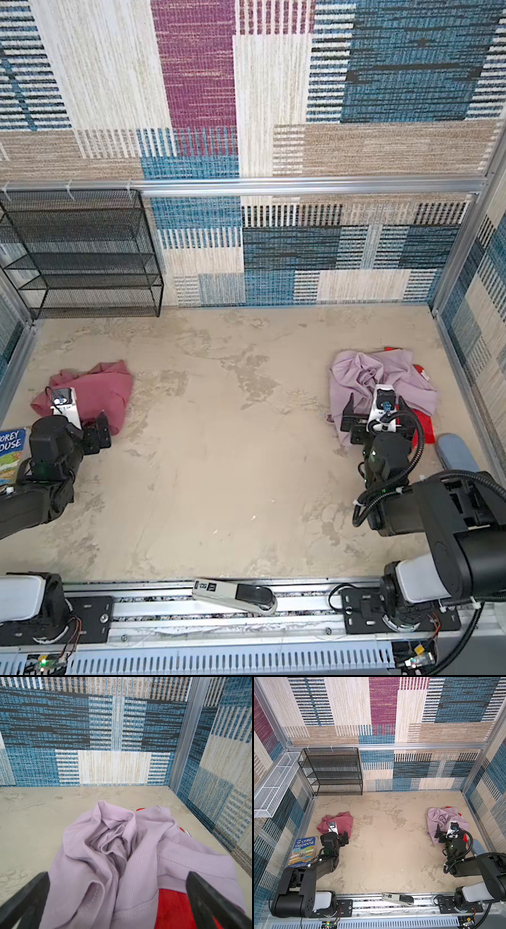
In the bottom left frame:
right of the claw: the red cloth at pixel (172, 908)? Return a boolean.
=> true
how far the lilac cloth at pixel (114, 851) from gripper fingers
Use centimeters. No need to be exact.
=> approx. 6 cm
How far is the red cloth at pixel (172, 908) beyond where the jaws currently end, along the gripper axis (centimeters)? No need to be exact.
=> approx. 2 cm
